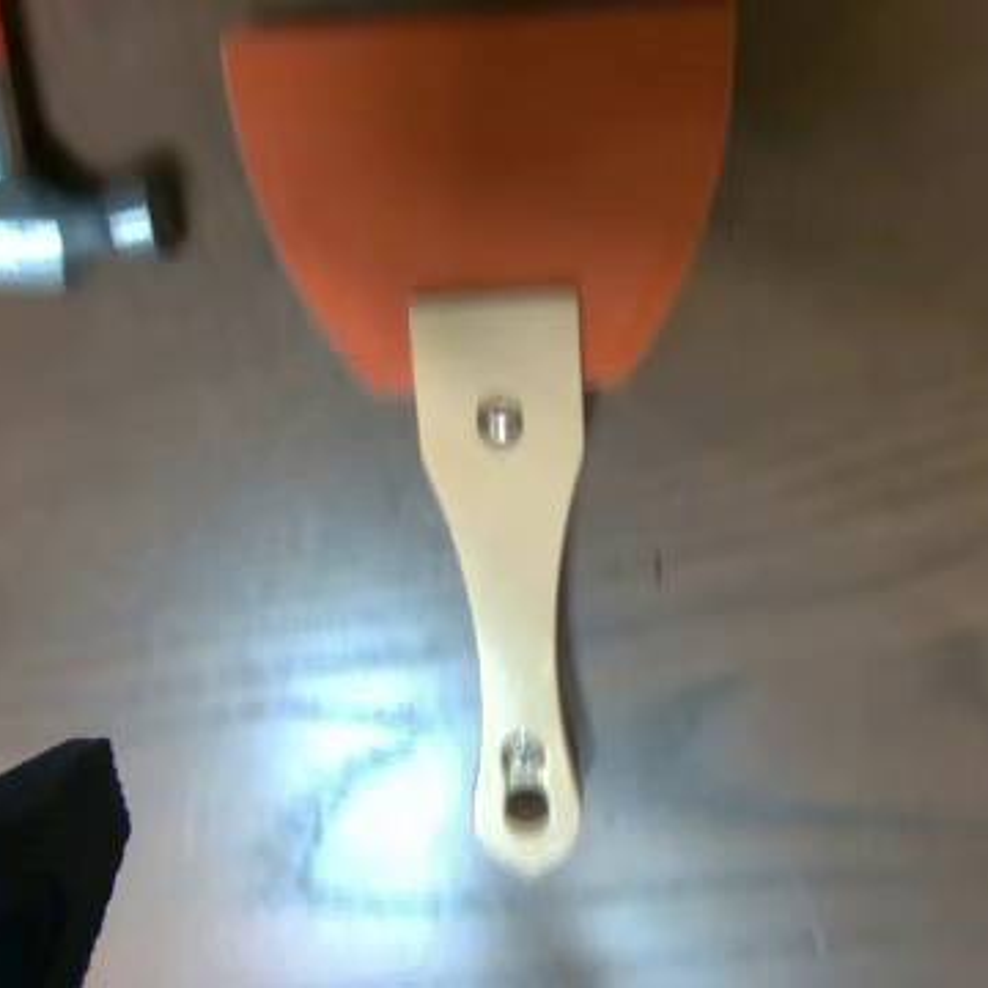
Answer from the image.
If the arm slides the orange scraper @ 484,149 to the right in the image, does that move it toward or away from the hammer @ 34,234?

Away from

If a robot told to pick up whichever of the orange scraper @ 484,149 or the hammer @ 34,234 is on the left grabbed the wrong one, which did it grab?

The orange scraper

